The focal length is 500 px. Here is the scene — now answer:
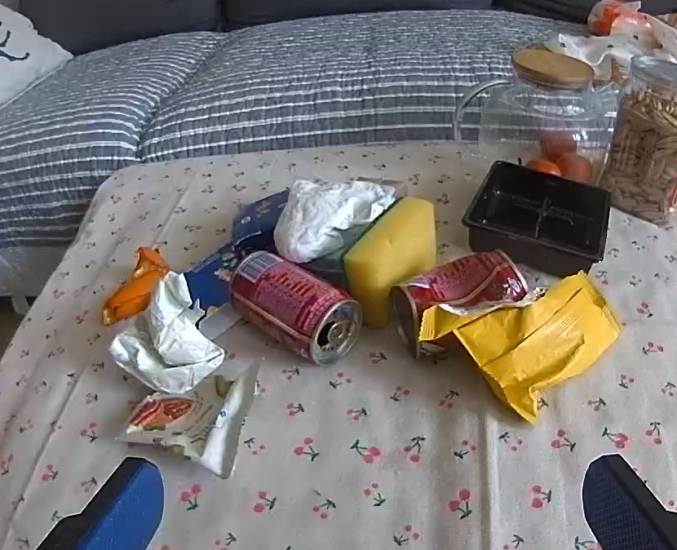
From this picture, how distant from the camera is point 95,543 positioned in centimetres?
7.7

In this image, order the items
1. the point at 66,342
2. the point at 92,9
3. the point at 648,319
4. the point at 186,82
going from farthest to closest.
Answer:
1. the point at 92,9
2. the point at 186,82
3. the point at 66,342
4. the point at 648,319

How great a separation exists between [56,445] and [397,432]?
23.8 centimetres

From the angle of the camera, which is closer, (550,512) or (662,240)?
(550,512)

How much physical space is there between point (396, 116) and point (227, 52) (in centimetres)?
41.5

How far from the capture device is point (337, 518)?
0.829 feet

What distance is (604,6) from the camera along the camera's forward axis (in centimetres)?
74.2

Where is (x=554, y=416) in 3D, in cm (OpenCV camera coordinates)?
(13.3, 8.7, 28.3)

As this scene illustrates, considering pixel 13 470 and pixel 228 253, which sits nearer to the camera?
pixel 13 470

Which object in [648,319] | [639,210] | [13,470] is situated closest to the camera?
[13,470]

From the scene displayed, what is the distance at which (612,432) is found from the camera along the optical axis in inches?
10.49

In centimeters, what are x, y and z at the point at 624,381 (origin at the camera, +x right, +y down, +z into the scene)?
(19.2, 6.9, 29.5)

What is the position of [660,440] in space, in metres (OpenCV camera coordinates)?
(0.201, 0.100, 0.256)

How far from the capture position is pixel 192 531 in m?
0.253

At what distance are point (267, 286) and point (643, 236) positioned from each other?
346mm

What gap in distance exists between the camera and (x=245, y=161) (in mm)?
571

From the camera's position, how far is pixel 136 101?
0.694m

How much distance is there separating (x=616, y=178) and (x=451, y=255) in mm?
203

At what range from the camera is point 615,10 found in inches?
27.46

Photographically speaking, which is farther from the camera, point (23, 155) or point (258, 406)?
point (23, 155)

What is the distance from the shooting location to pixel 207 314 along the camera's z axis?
356 millimetres

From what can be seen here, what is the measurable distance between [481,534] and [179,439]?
0.181m

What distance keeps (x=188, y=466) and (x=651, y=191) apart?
0.463 meters
